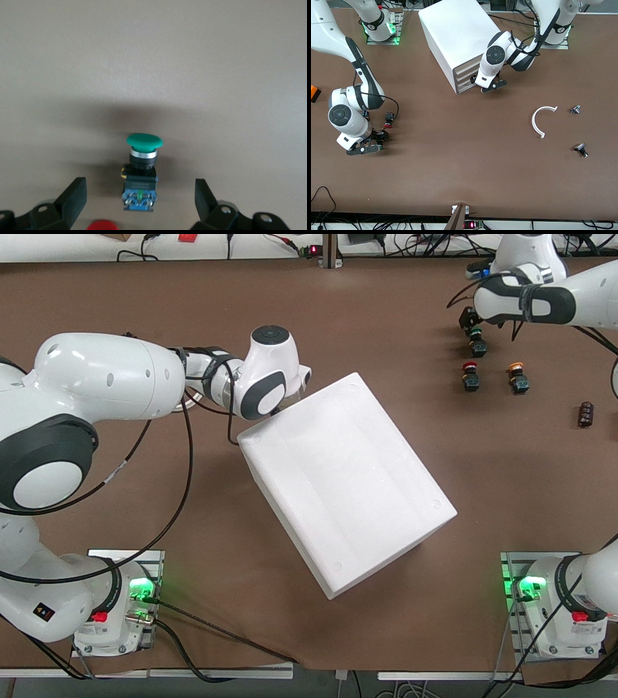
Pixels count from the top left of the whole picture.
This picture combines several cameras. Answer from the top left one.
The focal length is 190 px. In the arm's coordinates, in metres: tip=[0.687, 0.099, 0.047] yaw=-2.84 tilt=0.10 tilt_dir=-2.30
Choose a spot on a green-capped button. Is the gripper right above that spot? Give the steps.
Green-capped button: pixel (141, 167)
Going straight down, the gripper lands at: (141, 171)
Offset right in the image ≈ 0.000 m
Offset up in the image ≈ 0.004 m
Image right, in the arm's axes = (cos(yaw), sin(yaw)) = (cos(-2.84), sin(-2.84)) = (-0.955, -0.297)
Image up, in the arm's axes = (-sin(yaw), cos(yaw)) = (0.297, -0.955)
Move = offset right * image right + offset up * image up = 0.000 * (-0.955, -0.297) + 0.004 * (0.297, -0.955) = (0.001, -0.004) m
Target = tip + move = (0.687, 0.099) + (0.001, -0.004) = (0.688, 0.095) m
Length of the move = sqrt(0.001^2 + (-0.004)^2) = 0.004 m
Lined up (within 0.02 m)? 0.004 < 0.02, so yes
